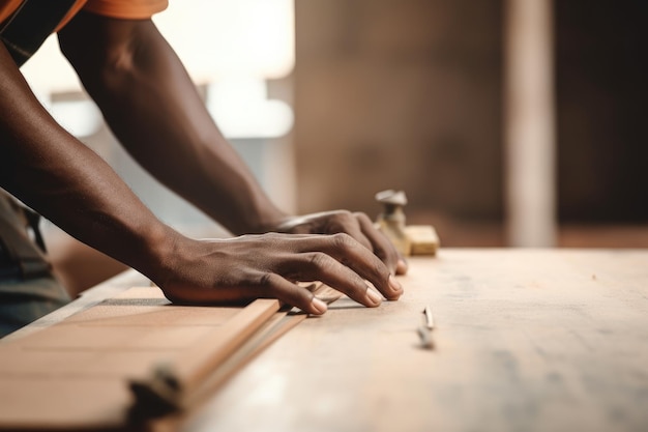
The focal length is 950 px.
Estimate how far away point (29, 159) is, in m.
0.525
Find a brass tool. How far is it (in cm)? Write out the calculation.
Position in the image: (402, 230)
Opposite edges: (376, 194), (429, 254)
Size in pixels = sqrt((429 - 376)^2 + (254 - 194)^2) = 80 px
Real size: about 6.5 cm
Distance = focal length * real size / size in pixels = 950 * 6.5 / 80 = 77.2 cm
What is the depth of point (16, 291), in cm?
70.9
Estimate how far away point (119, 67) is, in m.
0.702
